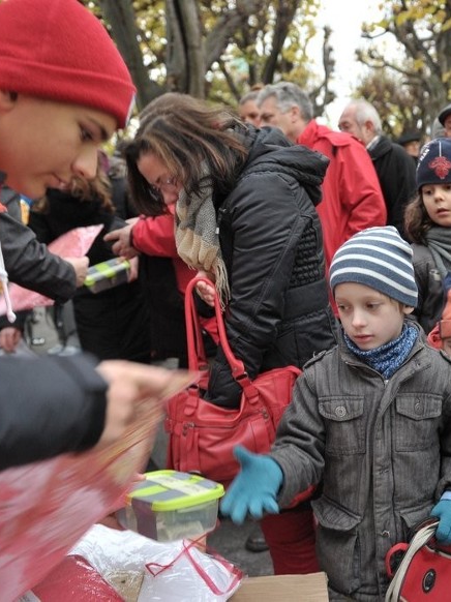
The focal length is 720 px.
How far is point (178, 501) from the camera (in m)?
1.730
